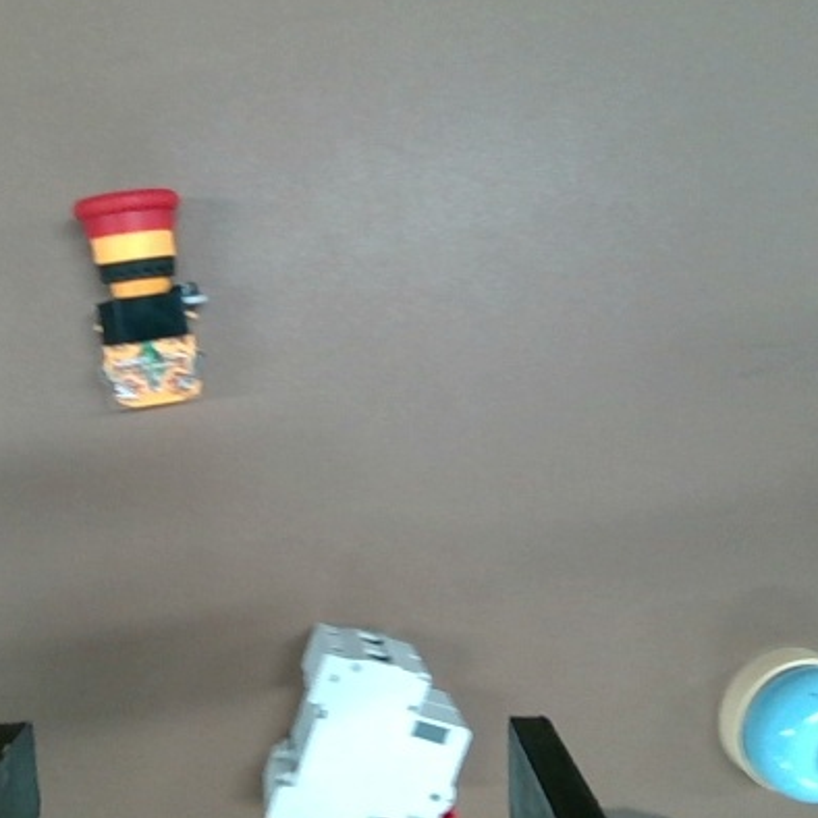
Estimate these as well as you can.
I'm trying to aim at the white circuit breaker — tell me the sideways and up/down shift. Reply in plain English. Pointing the fingers straight at the white circuit breaker calls for a shift of 27 mm right and 73 mm down.
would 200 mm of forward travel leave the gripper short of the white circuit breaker No
